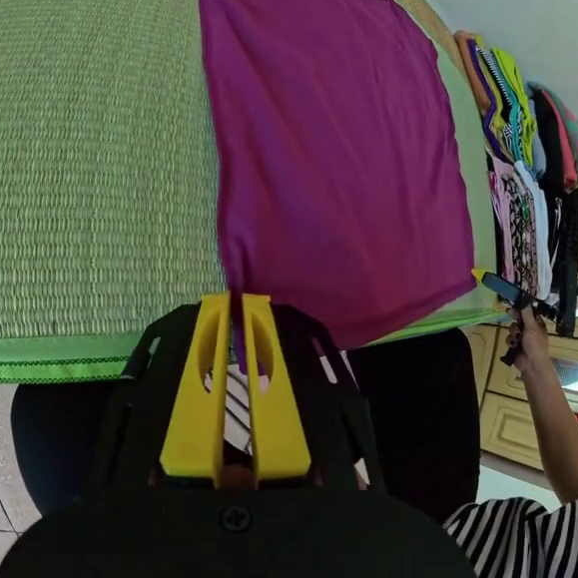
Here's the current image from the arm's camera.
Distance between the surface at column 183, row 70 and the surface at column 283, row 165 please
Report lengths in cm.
About 12.8 cm.
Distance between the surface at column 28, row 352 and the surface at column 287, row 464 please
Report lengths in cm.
About 19.3 cm.
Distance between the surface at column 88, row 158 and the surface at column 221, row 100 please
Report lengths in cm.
About 12.8 cm.
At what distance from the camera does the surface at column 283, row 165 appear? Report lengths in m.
About 0.244 m.
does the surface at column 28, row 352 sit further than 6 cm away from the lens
Yes.
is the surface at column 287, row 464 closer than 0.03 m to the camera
No.
